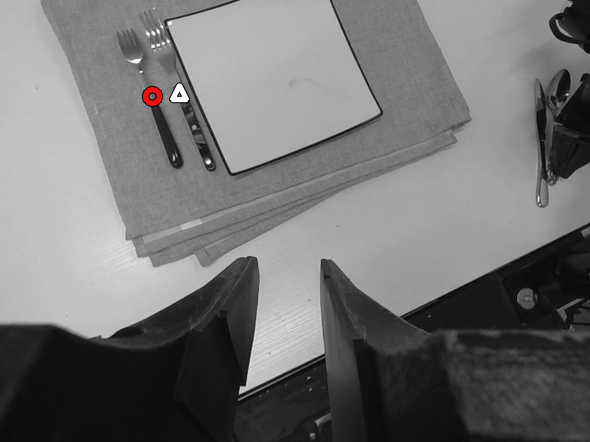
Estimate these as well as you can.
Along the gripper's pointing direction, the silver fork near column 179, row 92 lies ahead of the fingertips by 33.5 cm.
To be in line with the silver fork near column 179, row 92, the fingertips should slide 15.1 cm left.
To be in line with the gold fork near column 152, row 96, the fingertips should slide 18.6 cm left.
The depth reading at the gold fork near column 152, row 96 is 45.6 cm.
